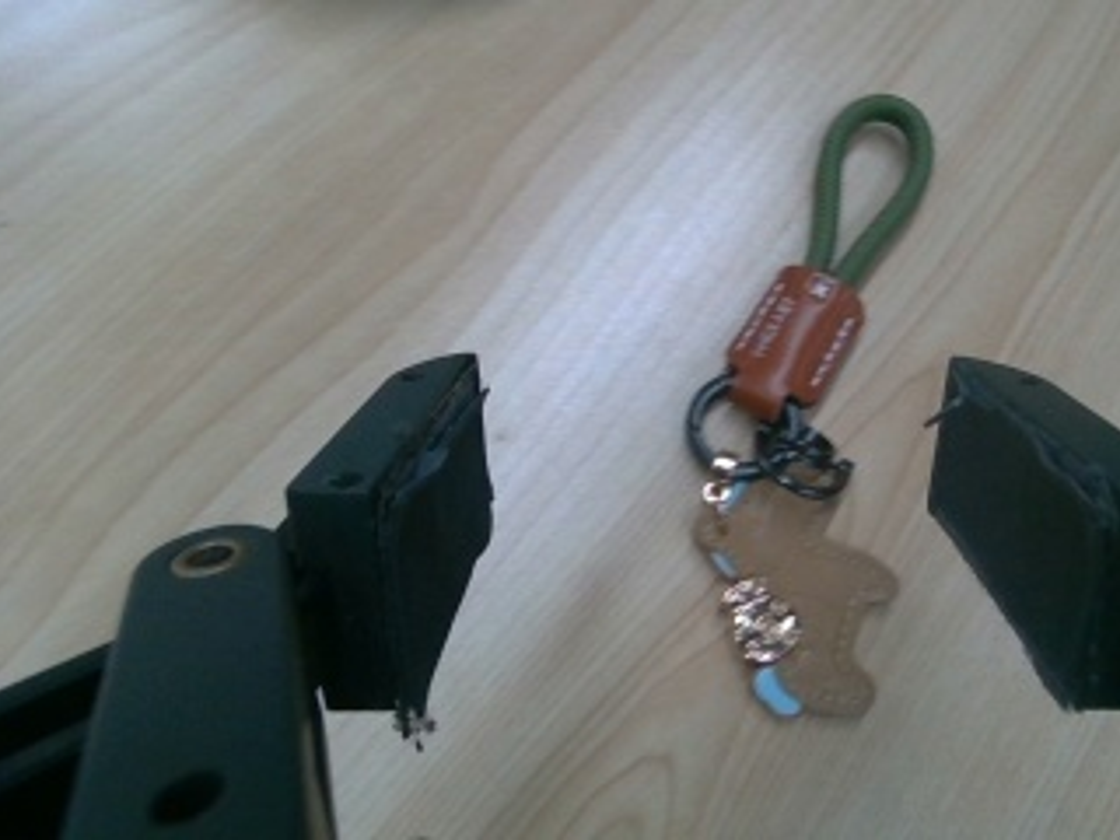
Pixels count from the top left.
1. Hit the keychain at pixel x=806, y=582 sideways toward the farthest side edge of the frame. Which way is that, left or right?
Left
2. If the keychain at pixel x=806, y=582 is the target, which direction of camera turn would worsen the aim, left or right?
Left
